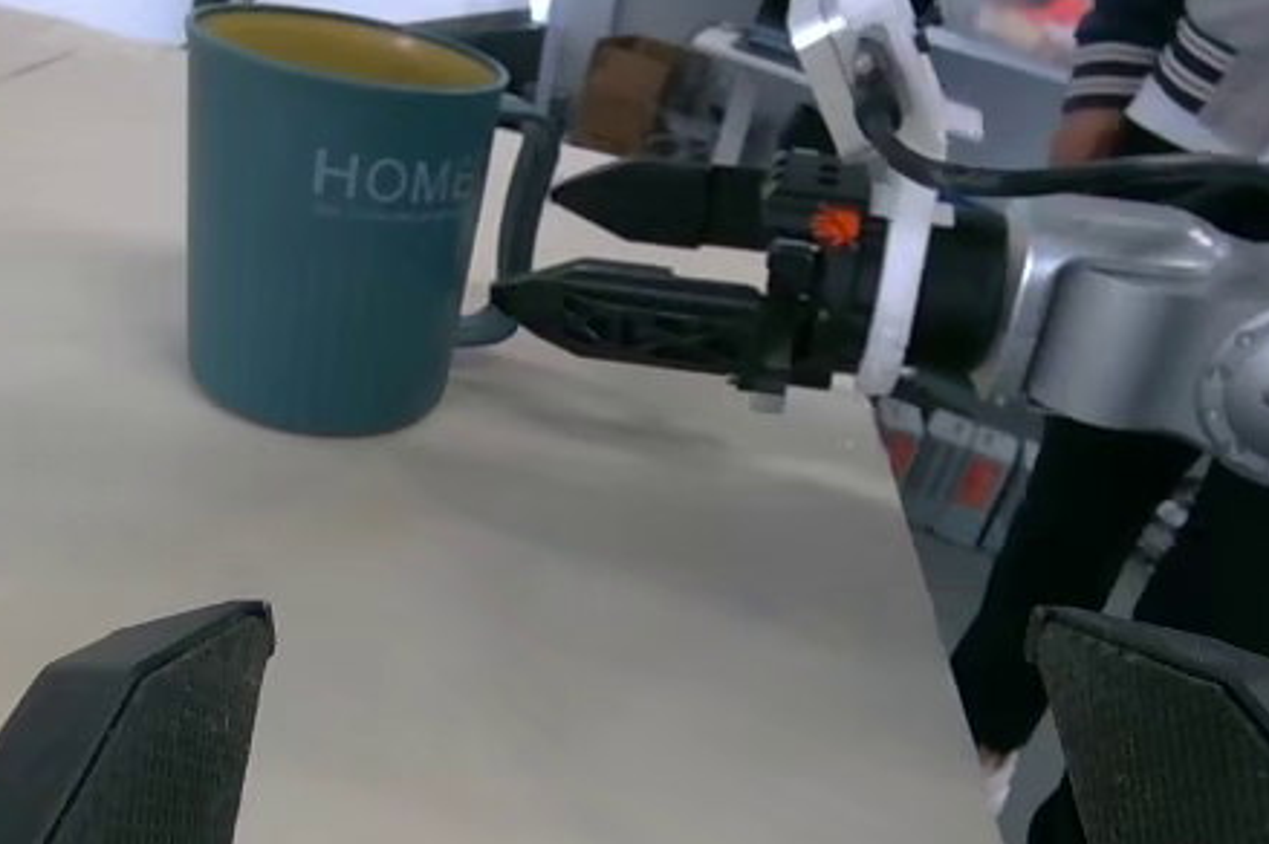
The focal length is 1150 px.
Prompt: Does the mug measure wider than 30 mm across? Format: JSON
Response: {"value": true}

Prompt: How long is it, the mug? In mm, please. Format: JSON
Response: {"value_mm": 120}

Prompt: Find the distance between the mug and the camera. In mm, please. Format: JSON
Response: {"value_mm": 270}

